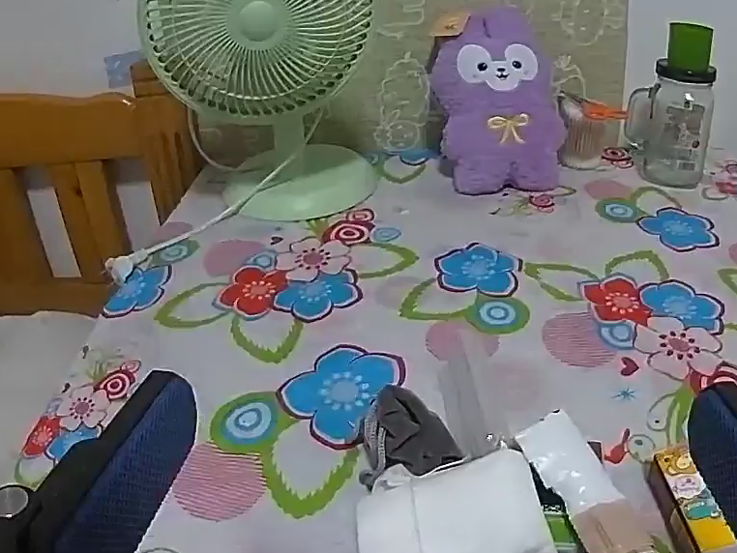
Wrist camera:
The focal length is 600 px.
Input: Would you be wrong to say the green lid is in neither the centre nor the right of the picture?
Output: yes
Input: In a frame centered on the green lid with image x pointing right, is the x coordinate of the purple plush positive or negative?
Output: negative
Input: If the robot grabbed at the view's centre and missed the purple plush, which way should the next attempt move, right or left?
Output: right
